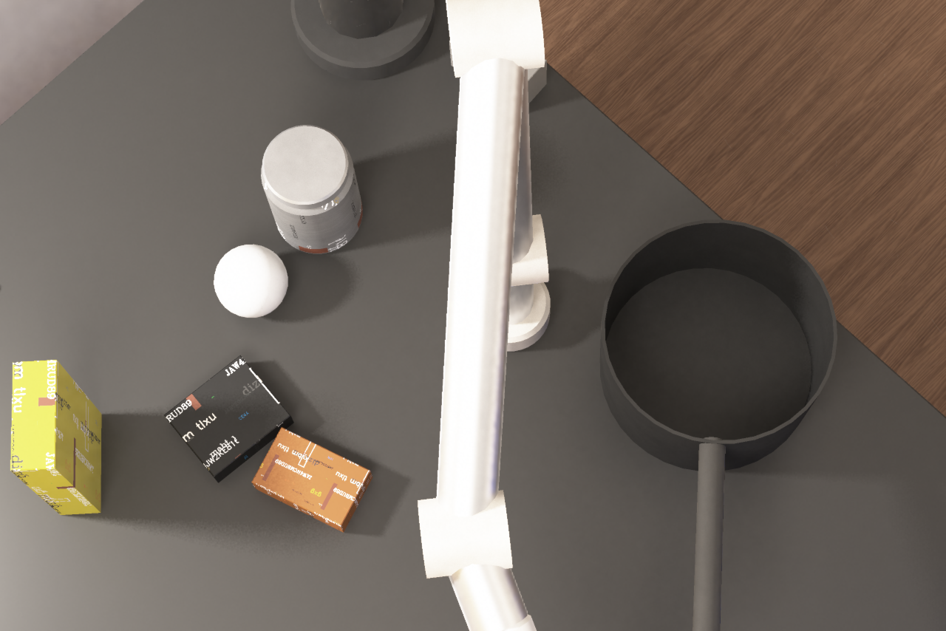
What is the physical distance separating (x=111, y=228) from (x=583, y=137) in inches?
17.77

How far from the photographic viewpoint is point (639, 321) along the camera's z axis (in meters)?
1.737

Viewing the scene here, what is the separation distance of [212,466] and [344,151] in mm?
302

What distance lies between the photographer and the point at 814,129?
8.164ft

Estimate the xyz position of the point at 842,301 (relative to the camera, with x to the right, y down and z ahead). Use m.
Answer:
(0.469, -0.018, 2.416)

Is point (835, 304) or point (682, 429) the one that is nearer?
point (682, 429)

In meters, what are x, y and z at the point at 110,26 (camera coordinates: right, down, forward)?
(-0.412, -0.329, 2.161)

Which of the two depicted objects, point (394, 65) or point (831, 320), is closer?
point (831, 320)

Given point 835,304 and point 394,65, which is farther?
point 835,304

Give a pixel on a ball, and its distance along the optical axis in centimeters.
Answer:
(250, 281), 169.5 centimeters

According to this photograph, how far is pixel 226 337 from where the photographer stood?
5.733 feet

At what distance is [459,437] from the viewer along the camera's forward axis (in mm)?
1332

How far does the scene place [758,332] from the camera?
1.731 meters

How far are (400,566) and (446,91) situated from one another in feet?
1.504

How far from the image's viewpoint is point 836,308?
7.917 ft

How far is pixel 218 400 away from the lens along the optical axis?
66.99 inches

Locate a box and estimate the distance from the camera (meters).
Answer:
(55, 437), 1.542 meters

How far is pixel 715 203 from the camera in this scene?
246.1 cm

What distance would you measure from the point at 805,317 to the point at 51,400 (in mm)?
663
